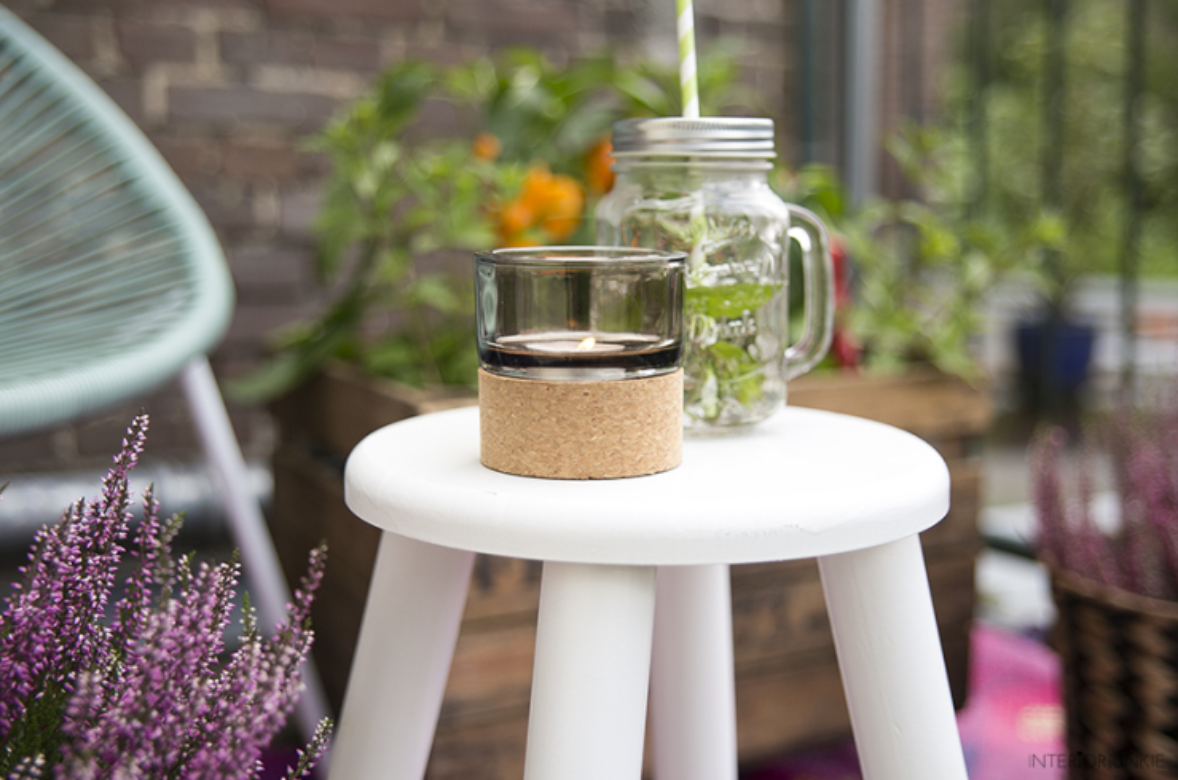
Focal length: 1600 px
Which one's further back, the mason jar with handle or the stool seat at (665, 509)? The mason jar with handle
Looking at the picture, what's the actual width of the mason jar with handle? About 10 cm
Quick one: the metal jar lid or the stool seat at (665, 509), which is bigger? The stool seat
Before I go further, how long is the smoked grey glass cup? About 9 cm
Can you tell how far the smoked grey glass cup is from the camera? About 67 cm
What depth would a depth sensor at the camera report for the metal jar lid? About 72 cm
